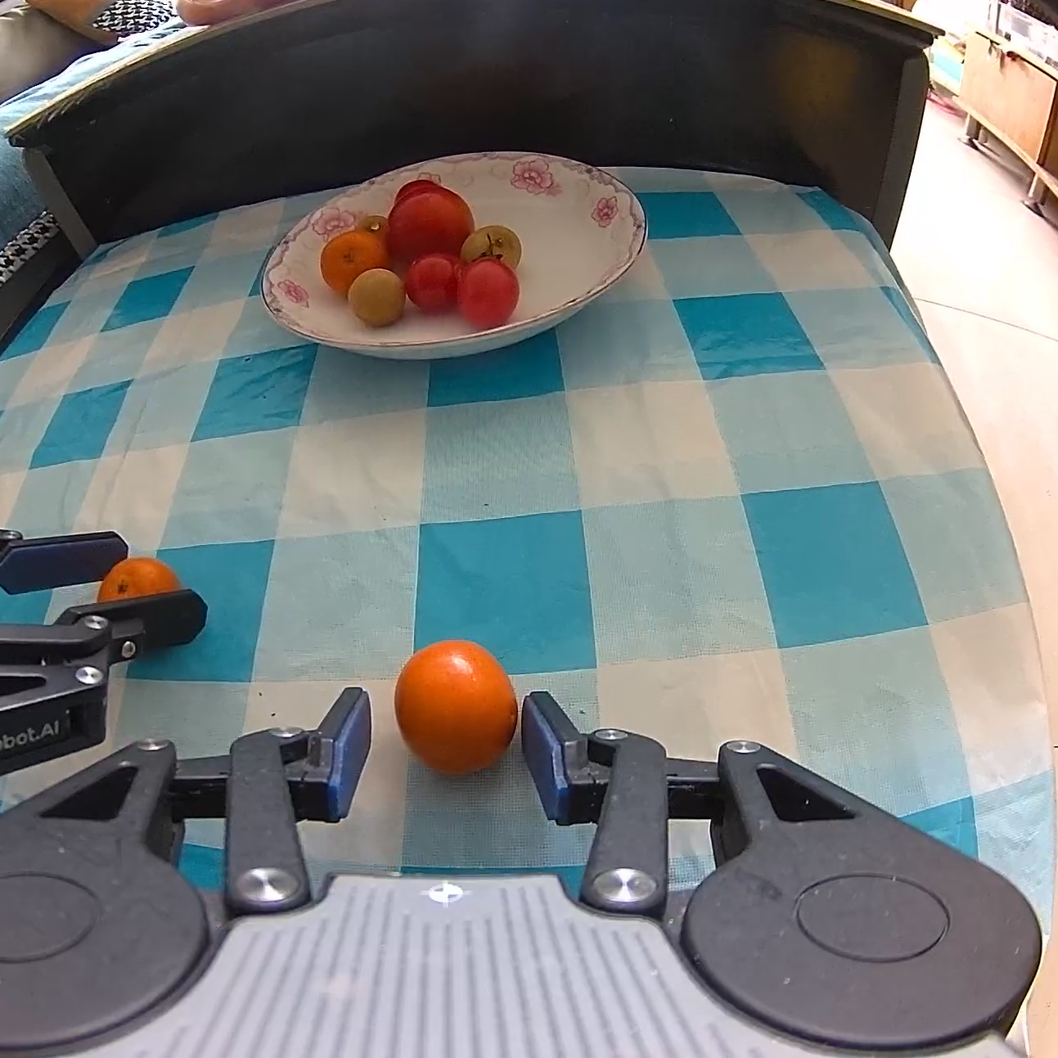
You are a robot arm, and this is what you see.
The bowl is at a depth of 26.3 cm.
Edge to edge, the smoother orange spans 2.8 cm.
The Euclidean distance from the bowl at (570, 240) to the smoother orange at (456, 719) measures 24.0 cm.
